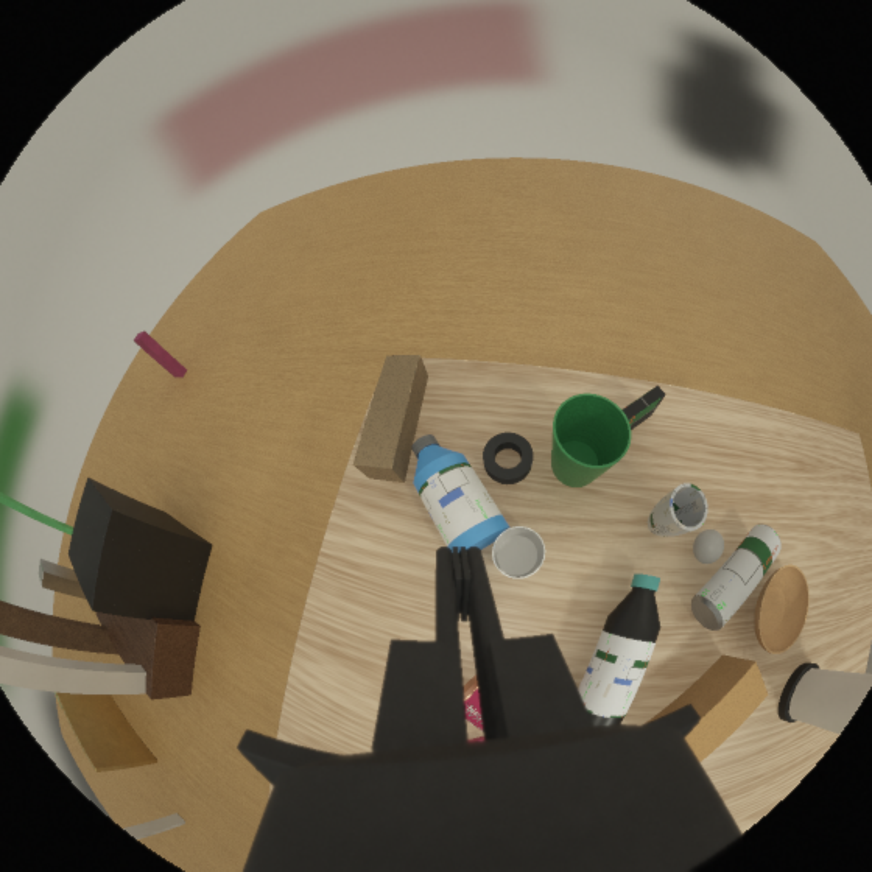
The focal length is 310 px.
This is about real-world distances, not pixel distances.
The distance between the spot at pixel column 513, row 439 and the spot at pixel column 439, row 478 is 11 centimetres.
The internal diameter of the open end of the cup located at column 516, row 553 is 5 centimetres.
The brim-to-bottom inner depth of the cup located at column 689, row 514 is 7 centimetres.
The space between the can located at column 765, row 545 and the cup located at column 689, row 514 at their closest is 7 centimetres.
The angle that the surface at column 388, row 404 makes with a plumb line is 90°.
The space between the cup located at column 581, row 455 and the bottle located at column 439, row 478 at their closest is 8 centimetres.
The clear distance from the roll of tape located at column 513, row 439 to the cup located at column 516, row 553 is 6 centimetres.
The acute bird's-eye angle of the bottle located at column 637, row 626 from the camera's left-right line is 67°.
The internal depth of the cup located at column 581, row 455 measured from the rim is 8 centimetres.
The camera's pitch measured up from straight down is 29°.
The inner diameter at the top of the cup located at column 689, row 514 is 4 centimetres.
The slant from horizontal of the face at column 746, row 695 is 0°.
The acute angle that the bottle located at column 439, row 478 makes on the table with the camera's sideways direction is 62°.
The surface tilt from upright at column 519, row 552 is 90°.
